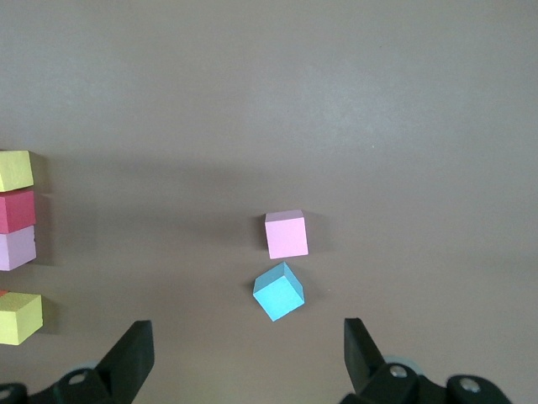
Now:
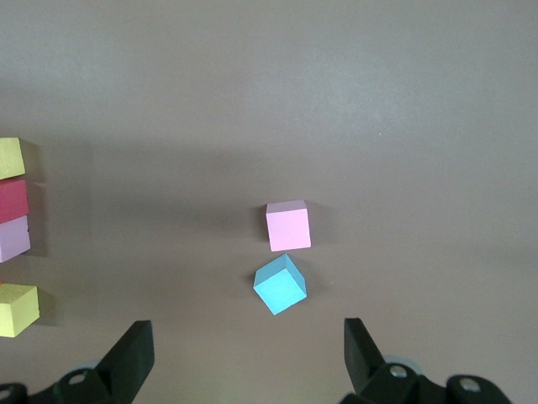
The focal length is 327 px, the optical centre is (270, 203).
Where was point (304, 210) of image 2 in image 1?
[302, 219]
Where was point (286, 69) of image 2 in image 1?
[283, 86]
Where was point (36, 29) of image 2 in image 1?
[48, 49]
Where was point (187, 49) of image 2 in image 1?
[190, 67]
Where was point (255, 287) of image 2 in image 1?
[255, 294]
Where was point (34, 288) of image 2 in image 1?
[38, 296]
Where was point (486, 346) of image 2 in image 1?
[480, 351]
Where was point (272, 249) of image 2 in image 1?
[271, 257]
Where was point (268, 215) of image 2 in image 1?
[267, 224]
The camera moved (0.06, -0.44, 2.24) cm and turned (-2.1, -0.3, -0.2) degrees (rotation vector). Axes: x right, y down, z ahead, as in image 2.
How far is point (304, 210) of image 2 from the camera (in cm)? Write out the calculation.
Same point in image 1: (302, 219)
Lens distortion: small
Corrected for the turn = (302, 219) rotated by (2.1, 0.3, 0.2) degrees = (304, 207)
Shift in y = 207 - 210 = -3 px, too small to triangulate
Depth ≈ 46.7 cm
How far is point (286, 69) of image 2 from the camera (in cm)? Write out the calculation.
Same point in image 1: (283, 86)
Lens distortion: small
Corrected for the turn = (283, 86) rotated by (2.1, 0.3, 0.2) degrees = (285, 72)
Shift in y = 72 - 69 = 3 px, too small to triangulate
Depth ≈ 47.9 cm
